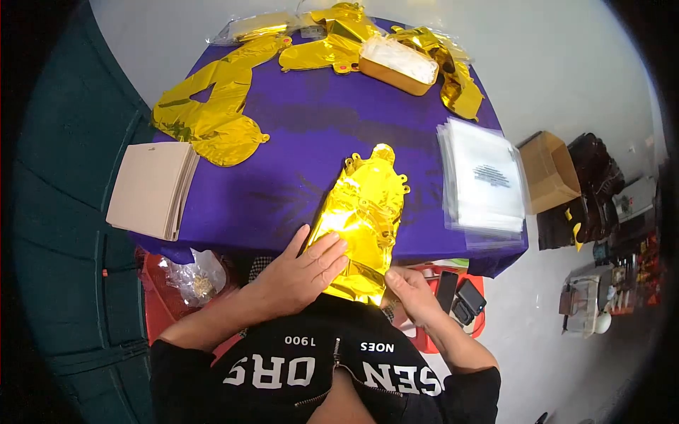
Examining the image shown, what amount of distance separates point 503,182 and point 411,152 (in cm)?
23.5

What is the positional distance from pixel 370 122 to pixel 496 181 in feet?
1.001

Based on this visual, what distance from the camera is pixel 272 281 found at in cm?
26.9

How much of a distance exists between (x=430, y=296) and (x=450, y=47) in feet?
2.421

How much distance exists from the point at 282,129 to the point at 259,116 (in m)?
0.062

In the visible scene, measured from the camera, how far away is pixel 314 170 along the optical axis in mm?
358

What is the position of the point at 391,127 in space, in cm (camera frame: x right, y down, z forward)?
(9.9, -16.9, 41.3)

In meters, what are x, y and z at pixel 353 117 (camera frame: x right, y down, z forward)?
(0.020, -0.184, 0.404)

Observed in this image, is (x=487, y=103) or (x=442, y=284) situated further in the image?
(x=442, y=284)

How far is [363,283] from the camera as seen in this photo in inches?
12.31

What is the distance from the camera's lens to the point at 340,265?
30.3 centimetres

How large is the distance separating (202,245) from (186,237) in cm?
4.2

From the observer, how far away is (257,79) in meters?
0.410

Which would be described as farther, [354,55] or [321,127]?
[354,55]

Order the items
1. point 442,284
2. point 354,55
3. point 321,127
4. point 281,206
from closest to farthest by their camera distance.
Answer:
1. point 281,206
2. point 321,127
3. point 354,55
4. point 442,284

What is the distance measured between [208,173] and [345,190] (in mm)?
249

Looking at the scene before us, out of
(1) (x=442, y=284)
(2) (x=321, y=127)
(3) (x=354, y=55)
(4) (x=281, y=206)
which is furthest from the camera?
(1) (x=442, y=284)

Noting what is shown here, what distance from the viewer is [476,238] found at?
368mm

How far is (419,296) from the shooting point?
0.286 m

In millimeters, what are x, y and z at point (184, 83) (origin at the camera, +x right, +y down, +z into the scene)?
(-418, -336, 382)

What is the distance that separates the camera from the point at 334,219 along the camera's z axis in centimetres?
33.1

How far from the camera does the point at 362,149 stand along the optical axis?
15.10 inches

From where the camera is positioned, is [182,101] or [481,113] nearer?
[182,101]
